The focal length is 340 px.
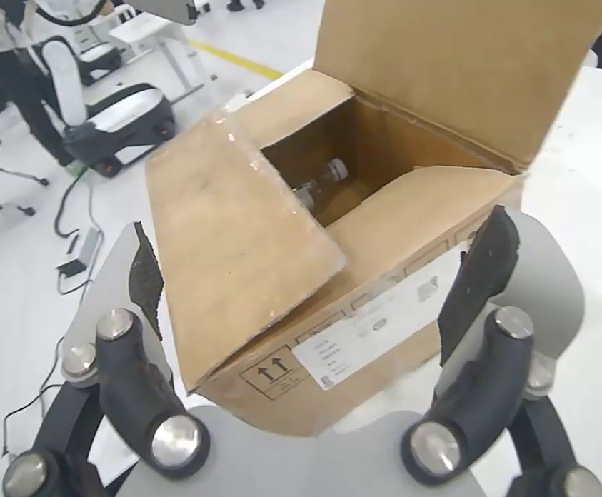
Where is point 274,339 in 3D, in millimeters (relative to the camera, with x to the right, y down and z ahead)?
(-16, 51, 198)

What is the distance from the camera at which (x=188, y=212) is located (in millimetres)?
289

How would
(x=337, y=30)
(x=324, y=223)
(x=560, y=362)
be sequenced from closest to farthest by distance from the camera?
(x=560, y=362) → (x=337, y=30) → (x=324, y=223)

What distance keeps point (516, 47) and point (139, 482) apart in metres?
0.268

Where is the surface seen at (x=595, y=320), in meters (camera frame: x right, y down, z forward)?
(0.250, 0.063, 0.278)

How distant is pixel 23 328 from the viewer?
1647mm

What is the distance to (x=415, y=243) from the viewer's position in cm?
20.6

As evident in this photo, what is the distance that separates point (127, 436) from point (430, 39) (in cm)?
30.1

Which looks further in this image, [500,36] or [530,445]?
[500,36]

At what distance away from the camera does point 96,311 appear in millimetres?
89

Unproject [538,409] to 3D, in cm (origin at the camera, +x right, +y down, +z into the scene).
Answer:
(5.2, 3.6, 7.5)

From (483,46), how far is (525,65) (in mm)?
36

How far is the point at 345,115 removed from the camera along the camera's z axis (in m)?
0.394

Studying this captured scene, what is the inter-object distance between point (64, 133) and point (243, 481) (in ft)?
8.144

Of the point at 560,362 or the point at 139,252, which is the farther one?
the point at 560,362

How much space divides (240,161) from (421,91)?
0.164m

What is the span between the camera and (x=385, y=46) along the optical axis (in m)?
0.291

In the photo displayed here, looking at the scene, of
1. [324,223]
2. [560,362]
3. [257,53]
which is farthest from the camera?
[257,53]

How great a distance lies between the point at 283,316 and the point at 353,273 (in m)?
0.050

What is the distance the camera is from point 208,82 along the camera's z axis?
2.501 meters

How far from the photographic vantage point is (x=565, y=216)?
1.108 ft

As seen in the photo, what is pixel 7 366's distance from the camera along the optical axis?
1.525 meters

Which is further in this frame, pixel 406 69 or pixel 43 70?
pixel 43 70
